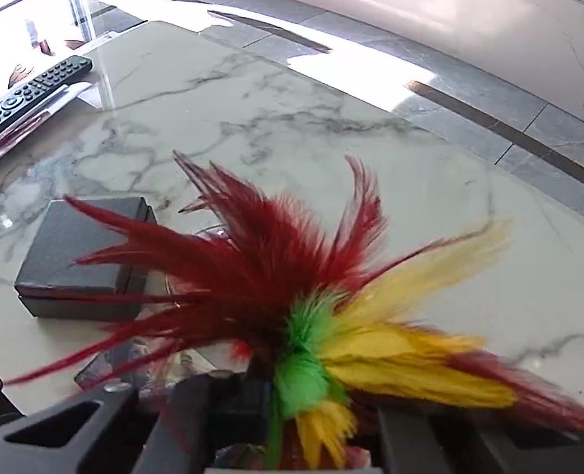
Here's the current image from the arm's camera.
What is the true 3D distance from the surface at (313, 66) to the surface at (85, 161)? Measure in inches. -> 39.1
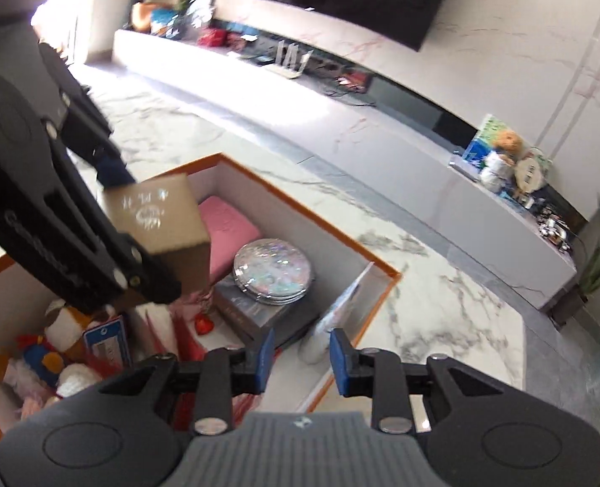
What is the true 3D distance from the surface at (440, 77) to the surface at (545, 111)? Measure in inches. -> 21.8
